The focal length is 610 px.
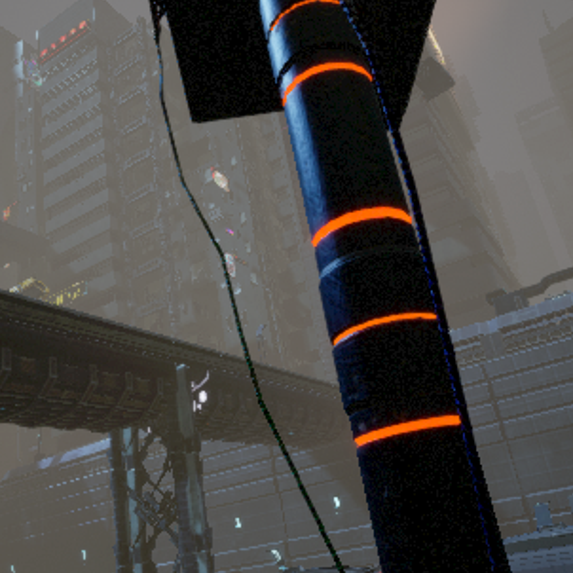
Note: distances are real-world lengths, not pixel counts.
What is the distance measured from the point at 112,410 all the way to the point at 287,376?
9020 millimetres

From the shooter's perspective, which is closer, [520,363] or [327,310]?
[327,310]

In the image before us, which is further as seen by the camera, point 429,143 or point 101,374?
point 429,143

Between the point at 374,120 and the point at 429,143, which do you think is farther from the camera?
the point at 429,143

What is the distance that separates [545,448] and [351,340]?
91.6 ft

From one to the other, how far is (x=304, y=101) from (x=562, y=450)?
27.8 meters

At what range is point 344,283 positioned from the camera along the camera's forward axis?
4.67 feet

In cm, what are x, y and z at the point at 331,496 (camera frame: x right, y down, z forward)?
(226, 1059, 3036)

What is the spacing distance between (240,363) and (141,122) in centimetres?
4899

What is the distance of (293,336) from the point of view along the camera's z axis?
5016 centimetres

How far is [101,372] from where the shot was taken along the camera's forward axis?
55.2 ft

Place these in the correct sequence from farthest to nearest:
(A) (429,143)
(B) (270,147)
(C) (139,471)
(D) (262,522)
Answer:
(B) (270,147) > (A) (429,143) > (D) (262,522) > (C) (139,471)

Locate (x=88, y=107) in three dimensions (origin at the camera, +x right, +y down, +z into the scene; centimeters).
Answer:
(-2096, -1893, 6483)

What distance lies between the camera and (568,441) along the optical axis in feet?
84.3

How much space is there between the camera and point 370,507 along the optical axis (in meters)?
1.31

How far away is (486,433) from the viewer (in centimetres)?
2721

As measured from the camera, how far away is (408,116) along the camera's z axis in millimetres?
50024

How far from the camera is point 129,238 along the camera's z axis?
5803cm

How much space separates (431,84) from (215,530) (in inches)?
1221

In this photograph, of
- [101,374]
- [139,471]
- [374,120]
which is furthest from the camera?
[139,471]

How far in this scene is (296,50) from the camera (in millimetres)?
1685

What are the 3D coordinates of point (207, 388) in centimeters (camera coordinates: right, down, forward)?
(-276, 358, 2124)

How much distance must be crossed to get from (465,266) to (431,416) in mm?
45489
